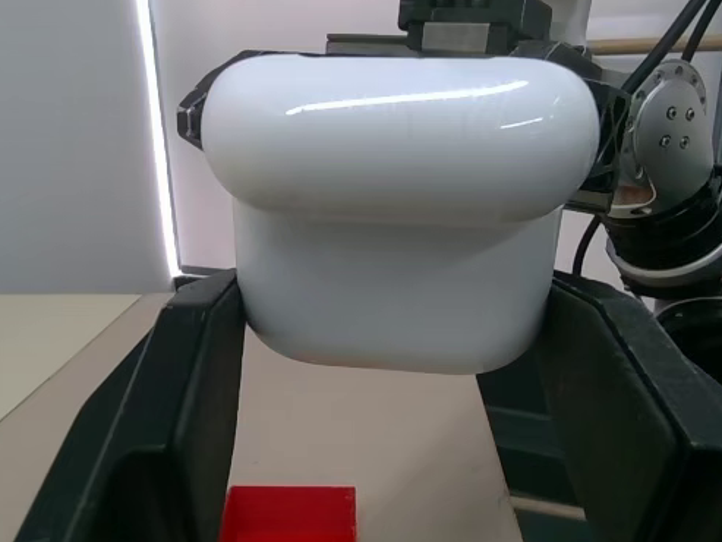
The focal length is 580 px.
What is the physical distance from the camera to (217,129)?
0.240 feet

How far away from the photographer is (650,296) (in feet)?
1.035

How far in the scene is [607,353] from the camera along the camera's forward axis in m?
0.074

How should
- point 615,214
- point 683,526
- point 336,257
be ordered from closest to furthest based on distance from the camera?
point 683,526, point 336,257, point 615,214

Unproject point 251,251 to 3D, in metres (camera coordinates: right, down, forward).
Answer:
(-0.017, -0.003, 0.090)

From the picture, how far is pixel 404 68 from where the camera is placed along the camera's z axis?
0.073 m

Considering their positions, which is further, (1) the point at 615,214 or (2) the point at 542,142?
(1) the point at 615,214

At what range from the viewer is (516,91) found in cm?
7.0

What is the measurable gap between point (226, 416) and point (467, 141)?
5.0 cm

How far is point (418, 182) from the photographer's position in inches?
2.84

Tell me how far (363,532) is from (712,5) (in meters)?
0.314

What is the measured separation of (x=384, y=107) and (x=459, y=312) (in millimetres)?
34

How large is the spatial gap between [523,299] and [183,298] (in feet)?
0.166

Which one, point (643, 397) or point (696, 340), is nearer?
point (643, 397)

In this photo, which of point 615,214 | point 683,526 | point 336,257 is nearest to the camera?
point 683,526

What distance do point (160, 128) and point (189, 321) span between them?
0.911 m

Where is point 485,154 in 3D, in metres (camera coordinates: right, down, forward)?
(0.015, -0.014, 0.069)

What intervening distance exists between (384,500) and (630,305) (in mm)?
302

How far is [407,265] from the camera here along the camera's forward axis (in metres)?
0.087

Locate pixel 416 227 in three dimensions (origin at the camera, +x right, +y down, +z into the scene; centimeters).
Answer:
(0.8, -0.6, 8.4)

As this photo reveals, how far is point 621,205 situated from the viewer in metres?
0.279

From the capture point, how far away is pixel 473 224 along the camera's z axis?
7.8 cm

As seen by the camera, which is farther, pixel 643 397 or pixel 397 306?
pixel 397 306
